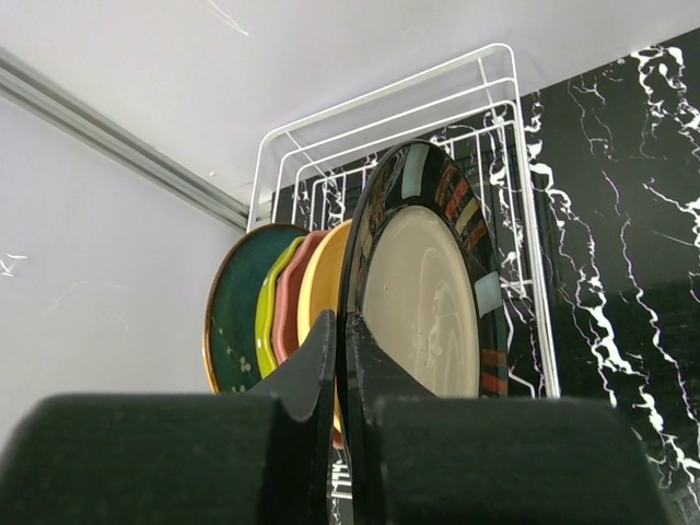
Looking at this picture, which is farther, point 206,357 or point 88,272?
point 88,272

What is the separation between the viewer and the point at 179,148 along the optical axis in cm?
56.7

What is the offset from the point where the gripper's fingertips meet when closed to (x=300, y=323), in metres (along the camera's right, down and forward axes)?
(-0.035, 0.021, 0.156)

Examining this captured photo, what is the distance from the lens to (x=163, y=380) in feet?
1.728

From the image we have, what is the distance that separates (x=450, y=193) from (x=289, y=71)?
30.1 cm

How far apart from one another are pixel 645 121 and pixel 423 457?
511mm

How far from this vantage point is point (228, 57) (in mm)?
439

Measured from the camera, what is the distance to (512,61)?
0.415 meters

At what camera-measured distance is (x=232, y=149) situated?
1.885 ft

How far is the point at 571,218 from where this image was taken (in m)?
0.427

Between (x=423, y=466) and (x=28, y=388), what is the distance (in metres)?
0.494

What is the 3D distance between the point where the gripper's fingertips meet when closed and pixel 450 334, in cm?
11.0

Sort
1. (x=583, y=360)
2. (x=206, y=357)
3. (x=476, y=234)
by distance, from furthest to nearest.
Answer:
(x=583, y=360)
(x=206, y=357)
(x=476, y=234)

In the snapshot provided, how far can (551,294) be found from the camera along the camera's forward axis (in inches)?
16.21

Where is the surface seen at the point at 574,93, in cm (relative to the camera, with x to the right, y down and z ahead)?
(24.9, -19.3, 47.1)

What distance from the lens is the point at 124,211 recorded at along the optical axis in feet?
1.736

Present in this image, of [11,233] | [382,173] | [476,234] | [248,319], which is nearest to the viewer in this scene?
[382,173]

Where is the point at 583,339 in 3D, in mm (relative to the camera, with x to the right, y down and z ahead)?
(210, 66, 384)

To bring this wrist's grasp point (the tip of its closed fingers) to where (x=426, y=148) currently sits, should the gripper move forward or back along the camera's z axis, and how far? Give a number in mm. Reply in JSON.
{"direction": "forward", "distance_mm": 66}

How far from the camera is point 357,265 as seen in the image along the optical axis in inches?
6.20

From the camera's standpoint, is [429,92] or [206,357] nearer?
[206,357]

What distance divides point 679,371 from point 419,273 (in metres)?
0.272

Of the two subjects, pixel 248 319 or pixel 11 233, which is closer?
pixel 248 319

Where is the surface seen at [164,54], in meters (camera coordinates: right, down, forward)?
(-0.191, -0.217, 0.432)

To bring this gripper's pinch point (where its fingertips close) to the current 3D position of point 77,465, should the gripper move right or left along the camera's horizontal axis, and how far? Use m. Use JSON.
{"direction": "left", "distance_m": 0.018}

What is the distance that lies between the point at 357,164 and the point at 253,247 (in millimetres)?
268

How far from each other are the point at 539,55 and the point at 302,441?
1.696 feet
